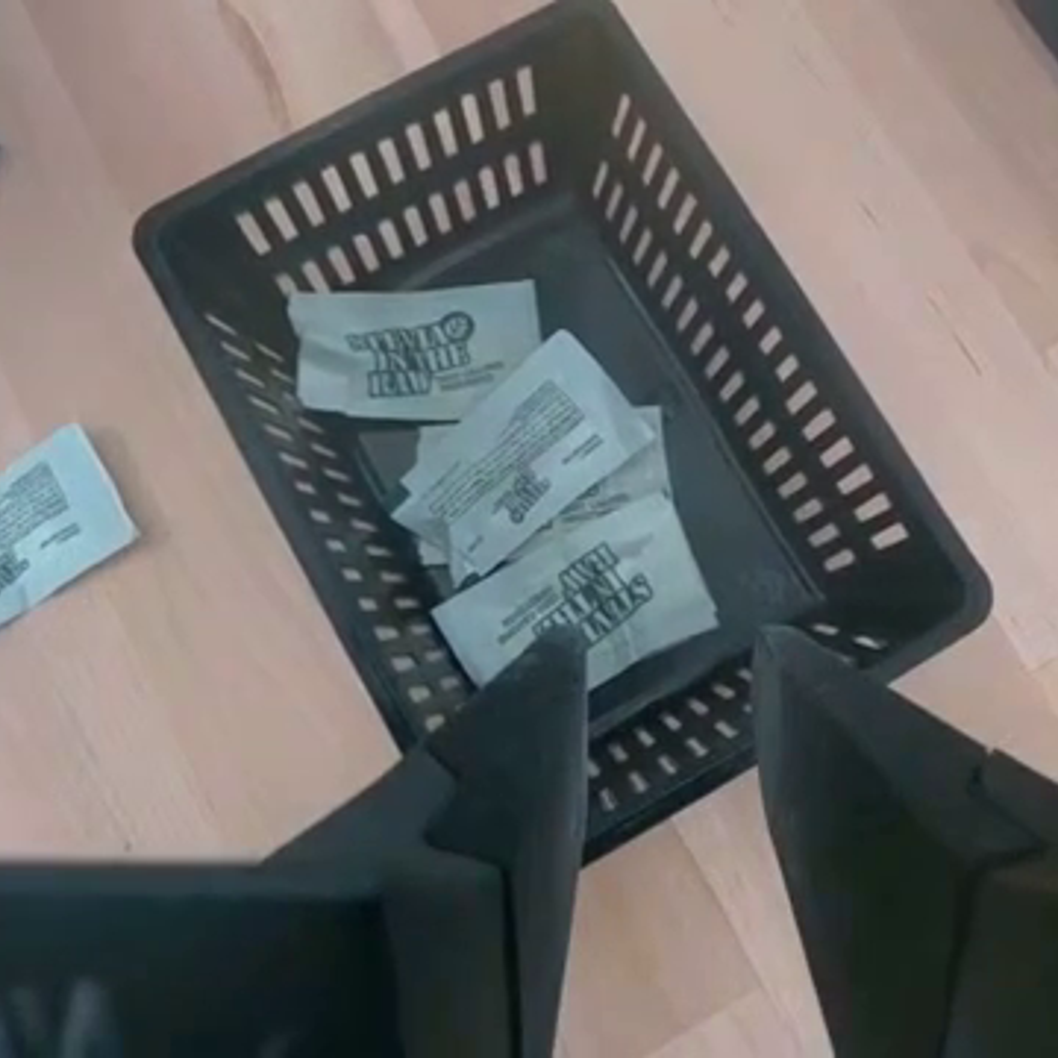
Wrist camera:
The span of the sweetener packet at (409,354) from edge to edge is 32 mm.
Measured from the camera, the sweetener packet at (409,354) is 238 mm away.
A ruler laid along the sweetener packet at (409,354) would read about 57 mm.
